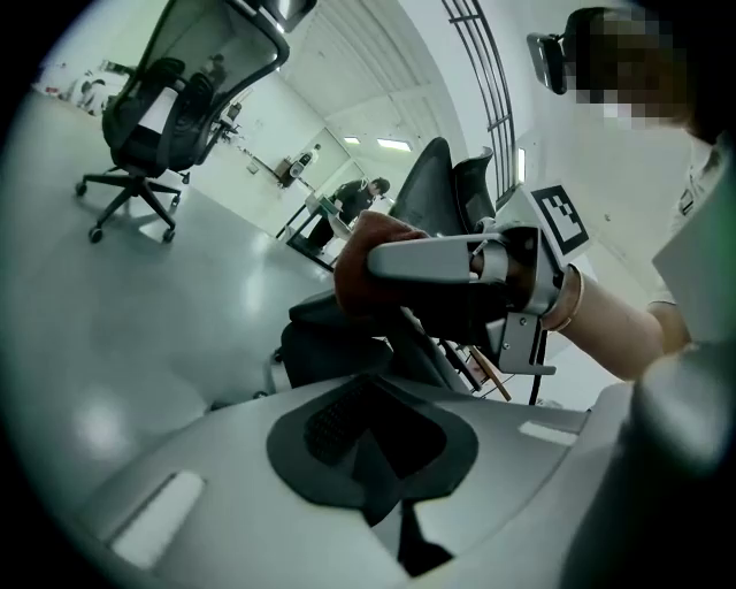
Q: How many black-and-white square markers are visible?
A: There is one black-and-white square marker.
Q: How far apart, point to point, are the point located at <358, 269> and pixel <327, 273> (m)? Number only.
A: 2.02
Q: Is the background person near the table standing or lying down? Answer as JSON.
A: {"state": "standing"}
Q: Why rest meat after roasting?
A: Resting lets the juices settle so that less is lost when the meat is cut.
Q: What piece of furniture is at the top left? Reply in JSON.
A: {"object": "office chair"}
